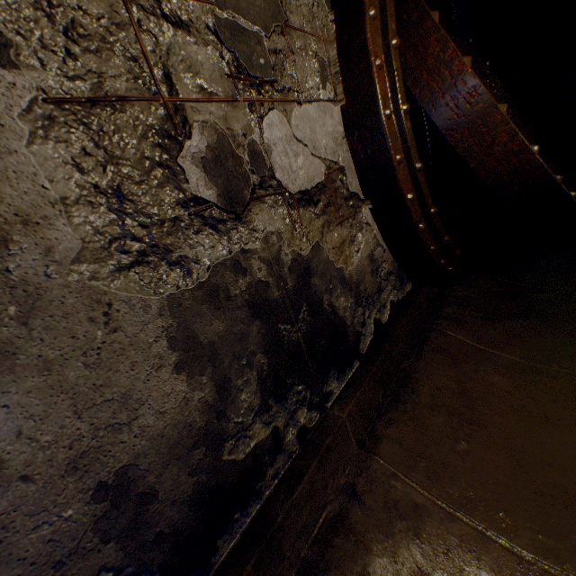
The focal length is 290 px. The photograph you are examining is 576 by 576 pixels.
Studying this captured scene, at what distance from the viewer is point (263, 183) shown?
4.08 ft

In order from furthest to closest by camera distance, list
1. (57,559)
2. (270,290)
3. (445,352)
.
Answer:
(445,352) > (270,290) > (57,559)

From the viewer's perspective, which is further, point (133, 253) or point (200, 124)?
point (200, 124)

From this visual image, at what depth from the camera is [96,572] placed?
74 centimetres

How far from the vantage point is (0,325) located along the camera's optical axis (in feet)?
2.07

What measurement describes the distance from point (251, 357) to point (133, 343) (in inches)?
18.0

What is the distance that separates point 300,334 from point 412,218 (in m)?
1.14

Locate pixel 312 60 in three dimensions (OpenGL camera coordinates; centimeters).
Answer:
(13, 122, -154)

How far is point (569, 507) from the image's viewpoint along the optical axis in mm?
1253

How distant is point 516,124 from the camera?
2727mm

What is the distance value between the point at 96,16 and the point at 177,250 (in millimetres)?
658

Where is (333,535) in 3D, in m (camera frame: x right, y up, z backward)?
(0.19, -1.02, -1.18)

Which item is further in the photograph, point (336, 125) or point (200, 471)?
point (336, 125)

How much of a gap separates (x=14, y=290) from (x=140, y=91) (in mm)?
662

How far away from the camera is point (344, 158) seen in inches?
69.5

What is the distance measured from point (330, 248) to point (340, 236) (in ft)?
0.46

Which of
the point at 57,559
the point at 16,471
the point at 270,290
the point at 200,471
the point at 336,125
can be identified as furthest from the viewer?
the point at 336,125

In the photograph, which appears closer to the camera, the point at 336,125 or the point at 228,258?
the point at 228,258

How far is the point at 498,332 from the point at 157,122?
2646 millimetres

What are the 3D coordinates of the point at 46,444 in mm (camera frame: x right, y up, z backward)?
(-571, -369, -680)

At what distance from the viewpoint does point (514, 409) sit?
170cm

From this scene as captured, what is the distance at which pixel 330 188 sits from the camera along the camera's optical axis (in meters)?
1.64

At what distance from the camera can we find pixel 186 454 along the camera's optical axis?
0.94 meters
